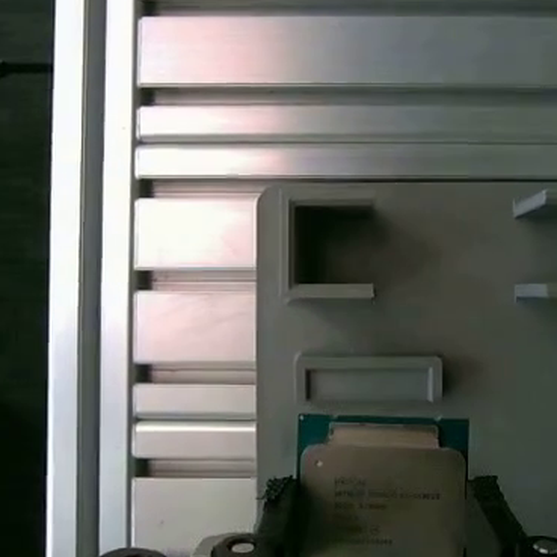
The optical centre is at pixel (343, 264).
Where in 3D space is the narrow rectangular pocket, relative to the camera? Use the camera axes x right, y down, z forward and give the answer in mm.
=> (10, 46, 237)
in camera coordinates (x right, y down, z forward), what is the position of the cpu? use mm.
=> (9, 58, 151)
